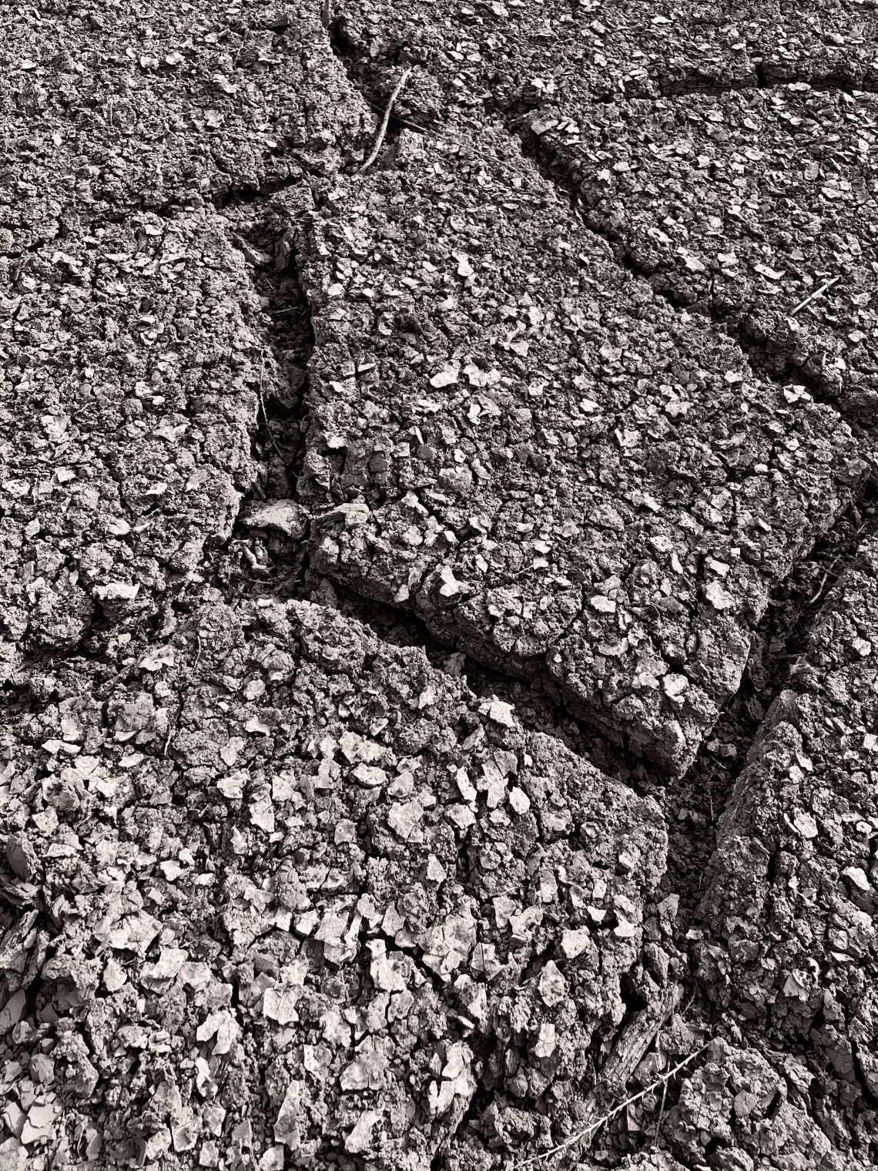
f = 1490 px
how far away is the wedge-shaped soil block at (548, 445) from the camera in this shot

~813 millimetres.

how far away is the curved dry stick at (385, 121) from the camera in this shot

~932 millimetres.

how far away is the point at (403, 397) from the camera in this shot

~820 millimetres.

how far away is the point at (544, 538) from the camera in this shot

~781 millimetres.

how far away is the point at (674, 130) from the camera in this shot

~953 millimetres.

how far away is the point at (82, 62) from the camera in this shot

~932 millimetres.

